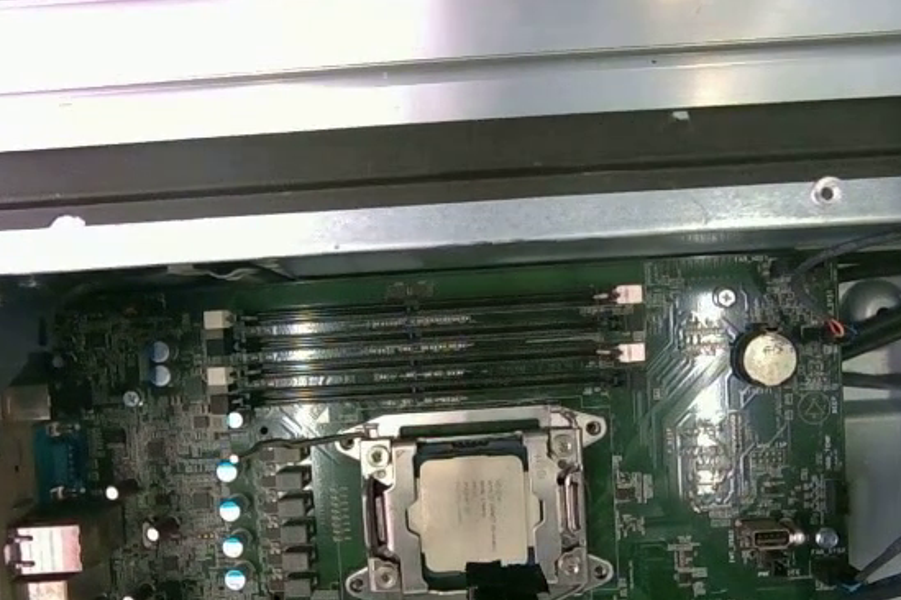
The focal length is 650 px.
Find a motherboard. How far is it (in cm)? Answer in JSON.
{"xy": [278, 464], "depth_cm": 25.1}
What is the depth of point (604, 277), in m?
0.248
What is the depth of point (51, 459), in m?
0.244
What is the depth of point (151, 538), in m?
0.243
